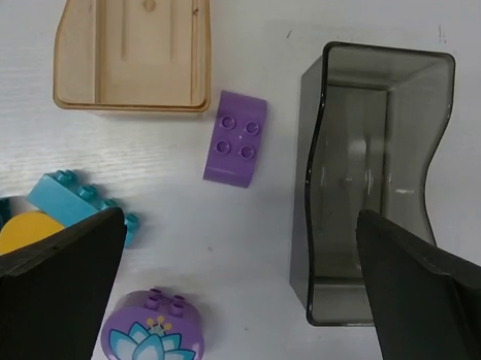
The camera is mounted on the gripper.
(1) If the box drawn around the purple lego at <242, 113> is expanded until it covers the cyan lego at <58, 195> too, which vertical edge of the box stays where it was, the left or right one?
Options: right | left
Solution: right
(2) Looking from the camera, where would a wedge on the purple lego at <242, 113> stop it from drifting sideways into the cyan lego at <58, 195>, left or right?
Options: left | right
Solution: left
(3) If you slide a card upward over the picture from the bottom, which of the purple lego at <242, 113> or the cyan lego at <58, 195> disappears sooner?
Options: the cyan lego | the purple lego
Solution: the cyan lego
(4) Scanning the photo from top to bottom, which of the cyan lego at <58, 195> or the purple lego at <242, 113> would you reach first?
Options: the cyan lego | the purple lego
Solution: the purple lego
